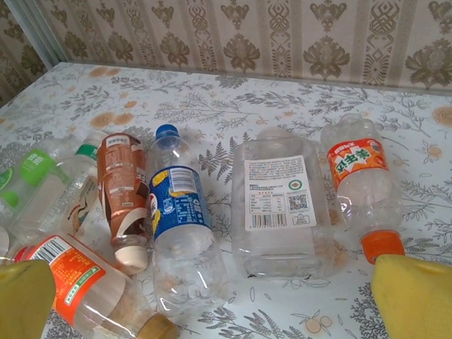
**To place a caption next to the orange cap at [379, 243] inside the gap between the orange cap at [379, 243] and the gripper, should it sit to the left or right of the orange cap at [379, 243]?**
left

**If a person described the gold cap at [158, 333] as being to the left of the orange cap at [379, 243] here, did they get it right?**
yes

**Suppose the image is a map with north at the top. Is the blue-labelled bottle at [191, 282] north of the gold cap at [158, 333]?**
yes

